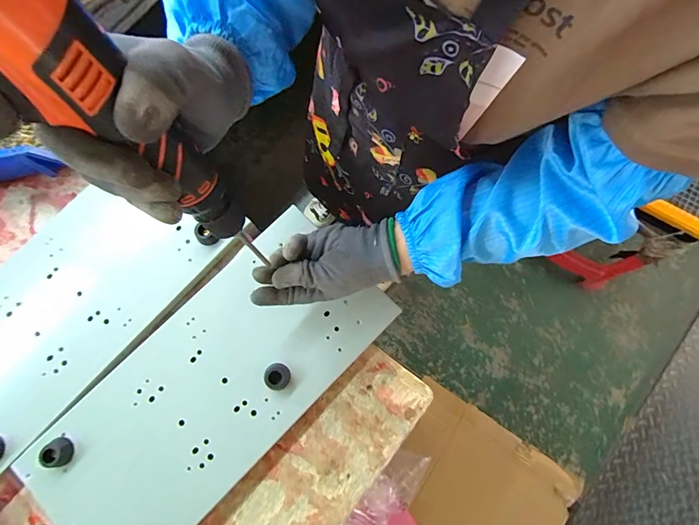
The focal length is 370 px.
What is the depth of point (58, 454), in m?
0.404
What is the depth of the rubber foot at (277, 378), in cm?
43.9
